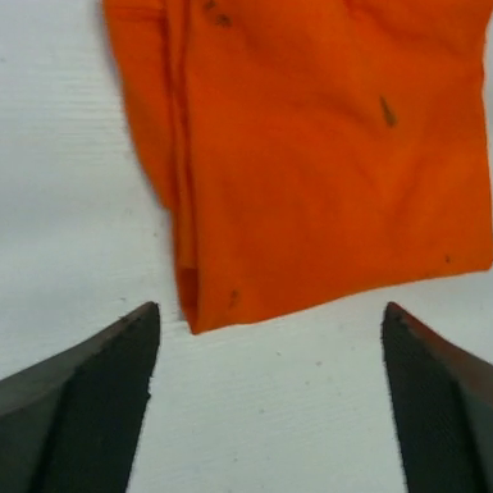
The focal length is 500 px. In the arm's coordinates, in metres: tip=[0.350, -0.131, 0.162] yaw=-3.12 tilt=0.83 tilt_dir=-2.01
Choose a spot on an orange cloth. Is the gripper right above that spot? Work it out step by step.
Orange cloth: pixel (302, 87)
Spot straight below the gripper: (156, 266)
Gap right in the image ~ 0.075 m
Gap up in the image ~ 0.100 m
Image right, in the arm's axes = (cos(yaw), sin(yaw)) = (cos(-3.12), sin(-3.12)) = (-1.000, -0.022)
Image up, in the arm's axes = (-sin(yaw), cos(yaw)) = (0.022, -1.000)
Move = gap right * image right + gap up * image up = 0.075 * (-1.000, -0.022) + 0.100 * (0.022, -1.000) = (-0.073, -0.102) m
Goal = tip + move = (0.350, -0.131) + (-0.073, -0.102) = (0.277, -0.233) m
Distance to move = sqrt((-0.073)**2 + (-0.102)**2) = 0.125 m
Lined up (within 0.02 m)? 0.125 >= 0.02, so no
